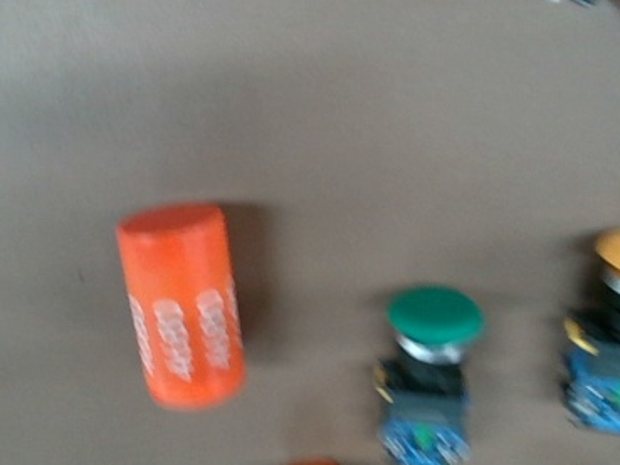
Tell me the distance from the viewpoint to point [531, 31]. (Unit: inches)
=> 9.9
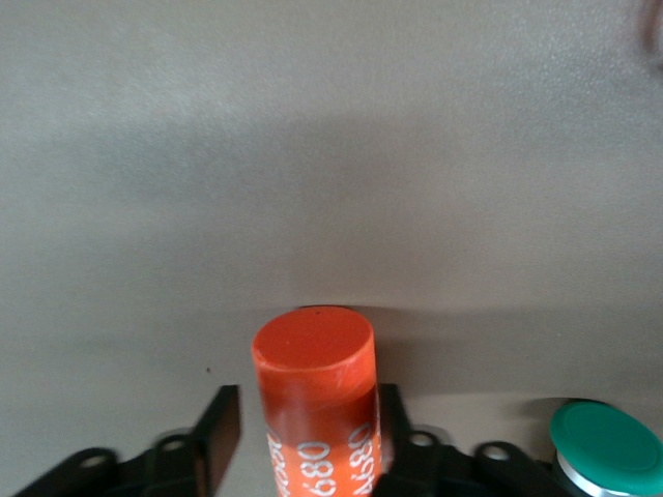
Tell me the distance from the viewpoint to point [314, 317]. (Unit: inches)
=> 6.4
